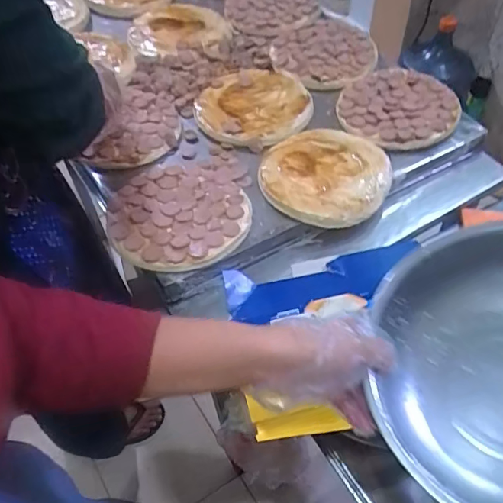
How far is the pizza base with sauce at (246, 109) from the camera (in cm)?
82.4
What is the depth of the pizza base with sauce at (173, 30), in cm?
95.5
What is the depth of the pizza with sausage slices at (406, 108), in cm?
80.5
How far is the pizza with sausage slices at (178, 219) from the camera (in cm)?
68.7
